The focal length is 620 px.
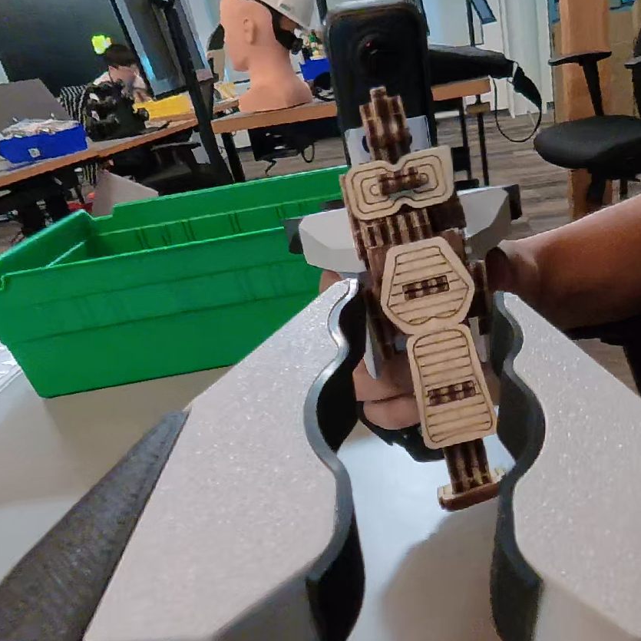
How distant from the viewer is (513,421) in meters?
0.101

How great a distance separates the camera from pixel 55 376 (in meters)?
0.512

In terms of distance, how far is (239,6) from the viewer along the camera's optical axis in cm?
169.1

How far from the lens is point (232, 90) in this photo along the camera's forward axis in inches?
140.81

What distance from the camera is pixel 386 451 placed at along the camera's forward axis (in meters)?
0.345

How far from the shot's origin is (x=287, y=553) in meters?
0.073

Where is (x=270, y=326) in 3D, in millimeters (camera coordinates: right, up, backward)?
(-31, -6, -483)

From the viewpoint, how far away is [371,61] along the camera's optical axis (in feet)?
0.907

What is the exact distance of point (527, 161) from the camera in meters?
4.257

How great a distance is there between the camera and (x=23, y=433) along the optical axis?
18.84 inches
